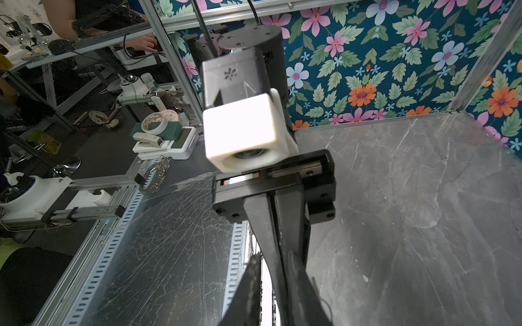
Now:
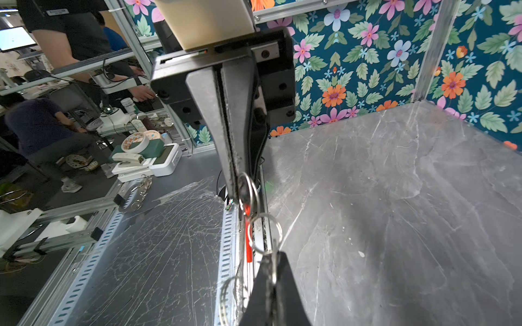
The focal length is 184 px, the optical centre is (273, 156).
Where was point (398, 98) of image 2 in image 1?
[433, 104]
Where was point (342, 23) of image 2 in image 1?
[388, 16]
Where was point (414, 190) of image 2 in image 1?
[431, 220]
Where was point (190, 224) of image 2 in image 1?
[204, 216]
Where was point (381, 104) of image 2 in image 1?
[413, 109]
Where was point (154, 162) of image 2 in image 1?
[172, 145]
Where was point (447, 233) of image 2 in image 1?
[457, 274]
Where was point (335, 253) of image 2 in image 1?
[339, 273]
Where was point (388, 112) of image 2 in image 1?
[419, 122]
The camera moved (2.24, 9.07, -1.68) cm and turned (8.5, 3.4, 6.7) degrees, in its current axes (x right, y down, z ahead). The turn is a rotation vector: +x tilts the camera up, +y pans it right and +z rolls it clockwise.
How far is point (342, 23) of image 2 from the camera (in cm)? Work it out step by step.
Match in image 1: (388, 16)
Lens distortion: small, but non-square pixels can throw off triangulation
Estimated depth: about 62.9 cm
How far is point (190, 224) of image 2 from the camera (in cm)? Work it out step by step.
Match in image 1: (204, 216)
Lens distortion: small
Corrected for the turn = (204, 216) rotated by (-8.5, -3.4, -6.7) degrees = (196, 259)
Parallax in y = 259 - 224 = 35 px
Pixels from centre = 259 - 156 = 103 px
Depth = (focal length * move down - pixels from centre * move ahead) / parallax = (184 * 9.07 - 103 * (-1.68)) / 35 = (1668.88 - (-173.04)) / 35 = 1841.92 / 35 = 52.6 cm
